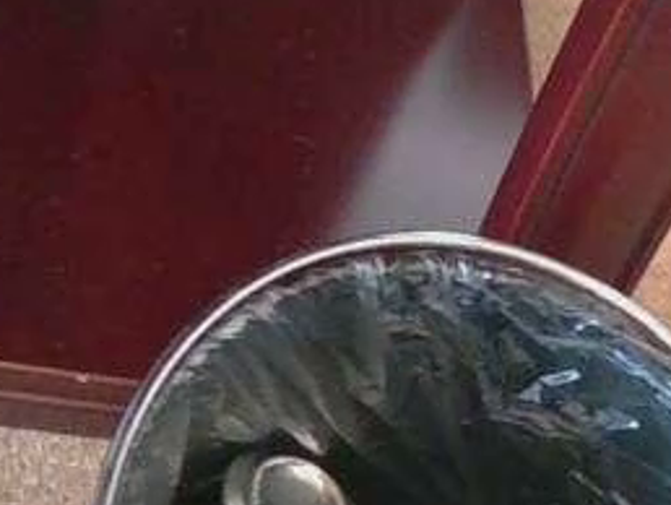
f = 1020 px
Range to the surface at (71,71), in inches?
The surface at (71,71) is at a depth of 23.0 in.
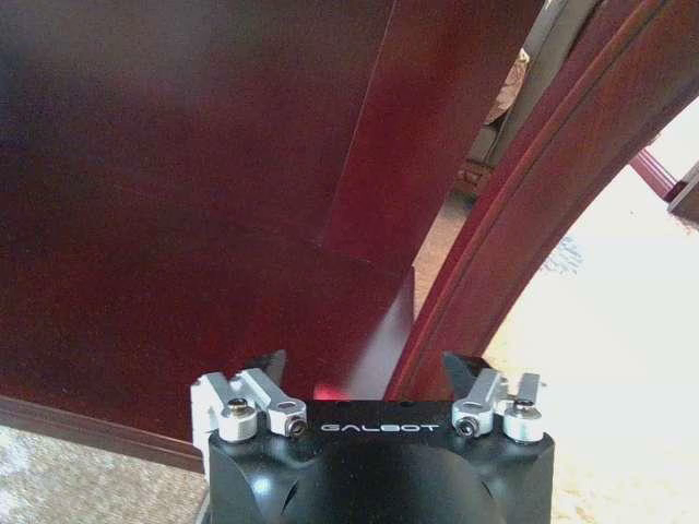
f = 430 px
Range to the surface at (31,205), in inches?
The surface at (31,205) is at a depth of 28.1 in.
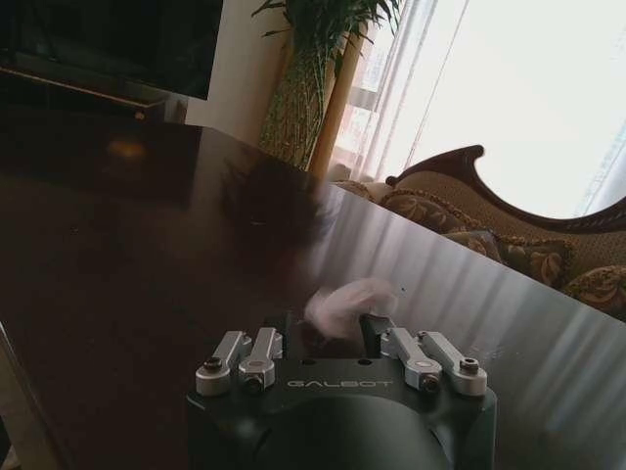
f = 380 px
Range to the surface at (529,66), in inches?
The surface at (529,66) is at a depth of 75.4 in.
